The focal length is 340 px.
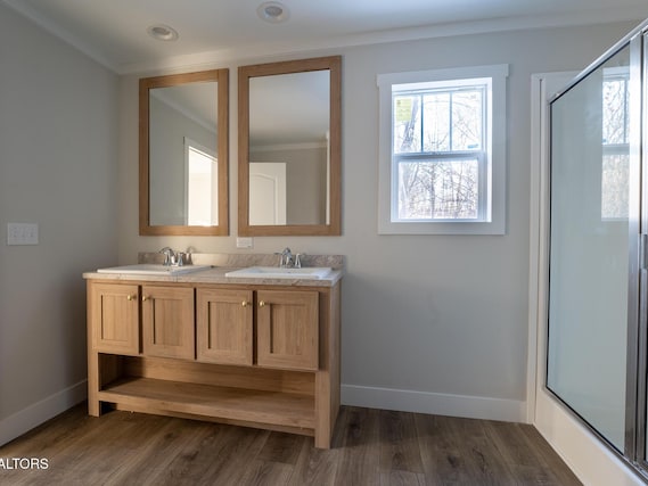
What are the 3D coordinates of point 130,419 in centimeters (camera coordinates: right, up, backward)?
(-117, -107, -198)

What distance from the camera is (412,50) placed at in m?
2.13

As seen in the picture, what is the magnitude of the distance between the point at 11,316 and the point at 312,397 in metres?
1.73

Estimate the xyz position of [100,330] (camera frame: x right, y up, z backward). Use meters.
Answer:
(-1.34, -0.53, -1.96)

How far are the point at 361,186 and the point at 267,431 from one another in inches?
61.9

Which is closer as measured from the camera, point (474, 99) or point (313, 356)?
point (313, 356)

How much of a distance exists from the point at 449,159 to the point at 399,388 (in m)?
1.49

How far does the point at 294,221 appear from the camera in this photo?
2.24m

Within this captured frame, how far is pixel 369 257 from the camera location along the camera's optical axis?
7.14 ft

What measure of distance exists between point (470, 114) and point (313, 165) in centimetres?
103

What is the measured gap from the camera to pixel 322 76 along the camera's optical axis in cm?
221

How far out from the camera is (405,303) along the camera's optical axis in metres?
2.15

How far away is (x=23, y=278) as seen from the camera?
181 centimetres

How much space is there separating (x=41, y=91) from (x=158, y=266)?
1.23 m

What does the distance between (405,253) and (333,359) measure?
792 mm

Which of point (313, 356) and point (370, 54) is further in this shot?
point (370, 54)

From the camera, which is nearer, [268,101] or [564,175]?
[564,175]

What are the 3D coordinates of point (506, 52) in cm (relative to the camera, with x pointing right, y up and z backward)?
(108, 113, -205)

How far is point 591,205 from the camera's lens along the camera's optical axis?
175 cm

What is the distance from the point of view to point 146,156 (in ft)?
7.99

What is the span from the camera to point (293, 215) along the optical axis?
88.5 inches
